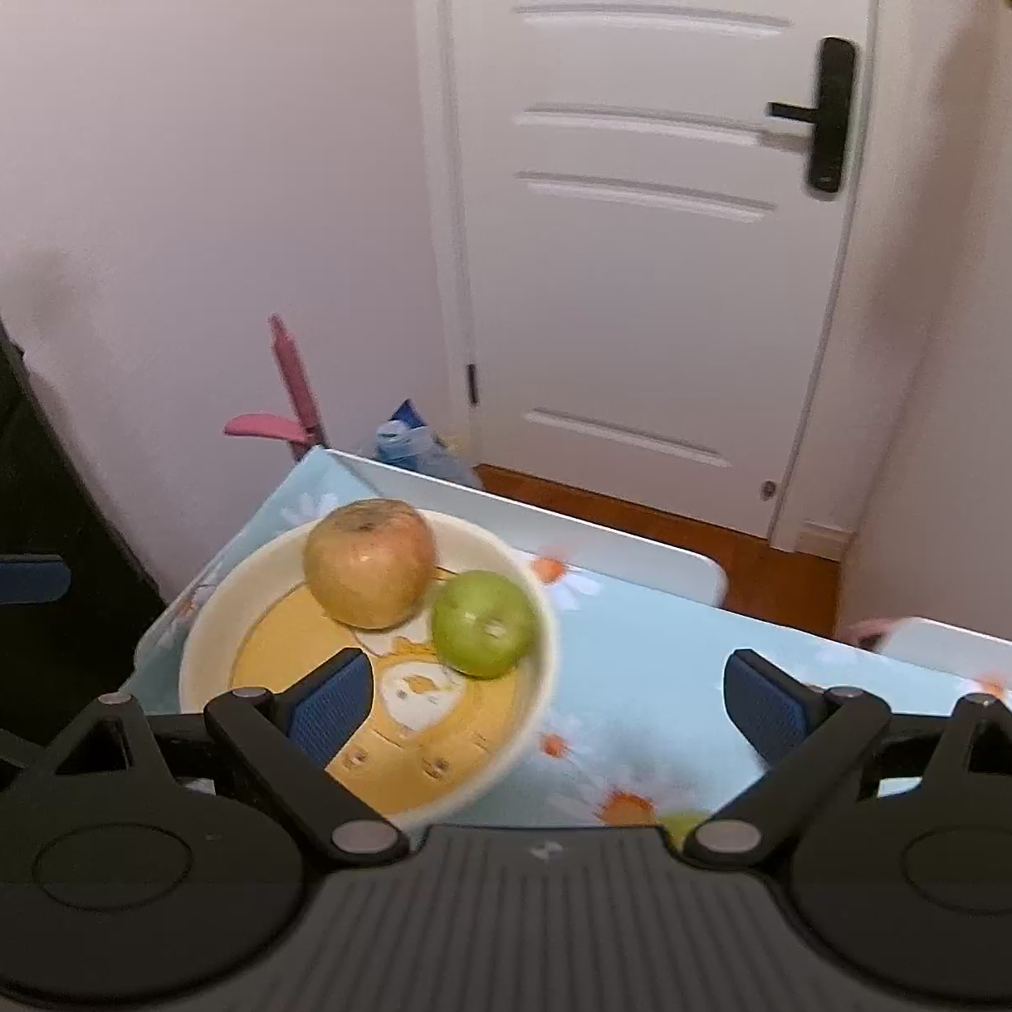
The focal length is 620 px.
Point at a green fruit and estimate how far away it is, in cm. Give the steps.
Position in the image: (482, 623)
Edge pixels: (435, 601), (529, 648)
Size in the image = √((529 − 435)² + (648 − 601)²) = 105 px
True size ≈ 5.1 cm
Depth = focal length × true size / size in the image = 620 × 5.1 / 105 = 30.1 cm
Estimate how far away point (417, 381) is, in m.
1.361
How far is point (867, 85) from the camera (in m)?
0.715
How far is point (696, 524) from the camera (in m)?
1.480
